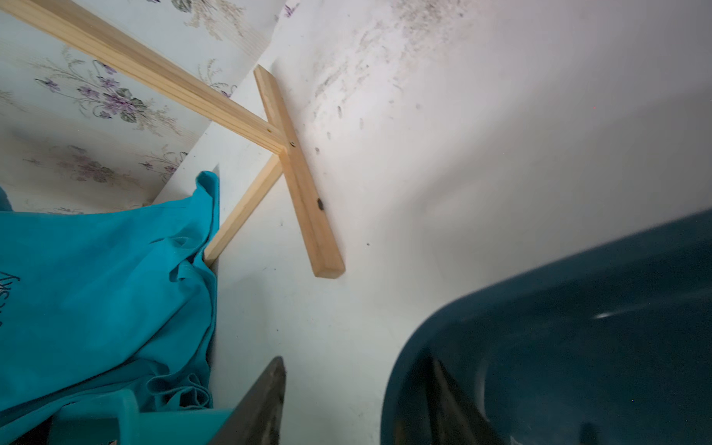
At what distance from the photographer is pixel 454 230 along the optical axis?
154 millimetres

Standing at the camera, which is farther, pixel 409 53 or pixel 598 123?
pixel 409 53

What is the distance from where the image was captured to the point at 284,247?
25.3 centimetres

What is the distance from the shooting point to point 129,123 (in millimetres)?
468

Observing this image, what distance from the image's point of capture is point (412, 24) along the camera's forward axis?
20.3cm

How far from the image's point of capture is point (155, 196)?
63.9cm

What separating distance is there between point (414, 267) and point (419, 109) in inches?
4.05

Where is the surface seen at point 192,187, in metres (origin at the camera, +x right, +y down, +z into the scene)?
(-0.287, -0.058, 0.454)

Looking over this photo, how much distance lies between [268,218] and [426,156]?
0.595 ft

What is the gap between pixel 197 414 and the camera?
17.9 cm

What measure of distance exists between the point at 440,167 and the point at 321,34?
215 millimetres

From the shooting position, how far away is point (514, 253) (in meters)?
0.13

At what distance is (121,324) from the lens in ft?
1.11

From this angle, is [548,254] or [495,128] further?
[495,128]

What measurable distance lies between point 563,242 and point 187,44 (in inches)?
19.77

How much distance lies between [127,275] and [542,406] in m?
0.49

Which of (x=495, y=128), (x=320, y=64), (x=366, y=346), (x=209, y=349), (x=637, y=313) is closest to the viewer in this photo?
(x=637, y=313)

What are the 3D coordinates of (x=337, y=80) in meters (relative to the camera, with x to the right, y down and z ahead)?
(-0.018, -0.126, 0.249)

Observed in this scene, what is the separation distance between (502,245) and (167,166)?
66.6cm

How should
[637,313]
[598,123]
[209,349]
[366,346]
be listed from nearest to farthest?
[637,313], [598,123], [366,346], [209,349]

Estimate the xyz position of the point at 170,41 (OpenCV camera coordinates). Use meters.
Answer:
(-0.269, -0.245, 0.375)

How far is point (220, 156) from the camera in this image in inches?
15.88

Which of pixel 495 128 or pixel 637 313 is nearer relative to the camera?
pixel 637 313
